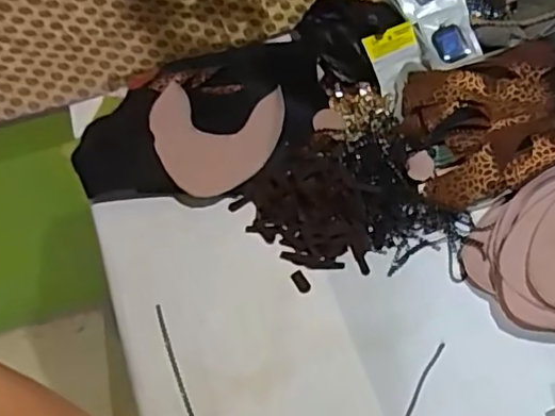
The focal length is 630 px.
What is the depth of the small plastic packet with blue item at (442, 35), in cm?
83.3
